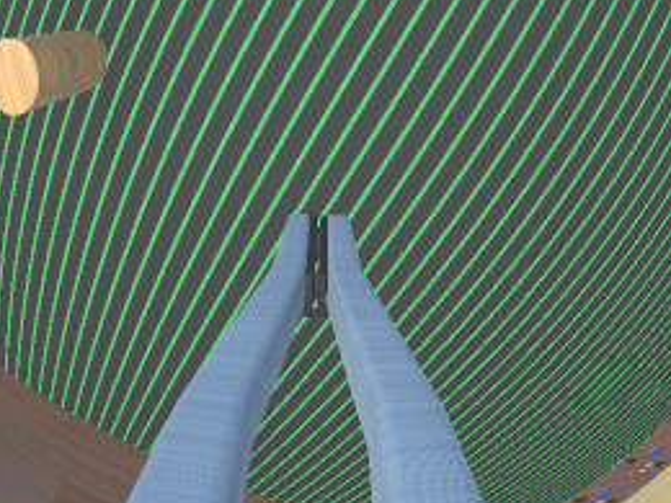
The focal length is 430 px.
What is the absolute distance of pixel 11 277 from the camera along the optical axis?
0.684 ft

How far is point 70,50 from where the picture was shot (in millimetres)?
123

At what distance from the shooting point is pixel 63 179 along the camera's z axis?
176mm

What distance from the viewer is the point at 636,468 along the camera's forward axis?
106.1 cm

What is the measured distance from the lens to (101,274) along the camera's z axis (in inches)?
7.98

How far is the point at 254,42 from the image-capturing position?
0.482 ft

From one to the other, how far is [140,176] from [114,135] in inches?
0.85

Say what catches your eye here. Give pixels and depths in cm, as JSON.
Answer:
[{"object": "cylinder", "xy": [42, 68], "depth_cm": 10.8}]

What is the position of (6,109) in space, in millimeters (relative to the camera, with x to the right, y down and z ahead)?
(-113, -42, 112)

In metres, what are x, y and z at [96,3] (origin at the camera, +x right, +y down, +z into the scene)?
(-0.099, -0.096, 0.136)

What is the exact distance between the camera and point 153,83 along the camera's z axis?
0.154 m

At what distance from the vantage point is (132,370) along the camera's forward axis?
23.8 cm
